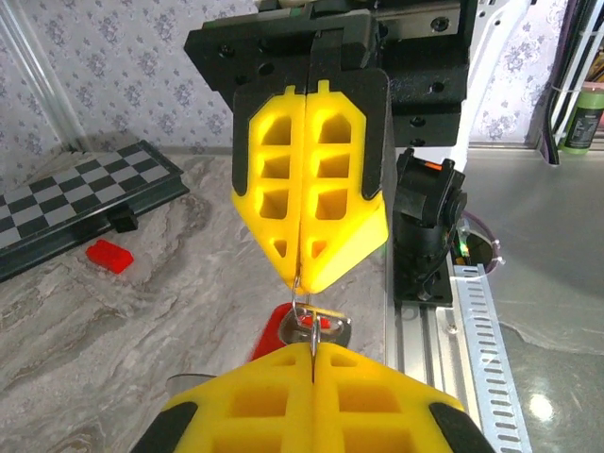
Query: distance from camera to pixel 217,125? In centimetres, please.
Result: about 81 cm
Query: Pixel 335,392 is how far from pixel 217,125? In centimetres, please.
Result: about 81 cm
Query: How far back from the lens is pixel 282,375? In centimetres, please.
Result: about 7 cm
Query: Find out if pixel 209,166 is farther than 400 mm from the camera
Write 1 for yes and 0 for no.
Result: 1
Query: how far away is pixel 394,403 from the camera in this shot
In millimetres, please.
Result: about 66 mm
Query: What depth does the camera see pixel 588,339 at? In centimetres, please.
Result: about 40 cm
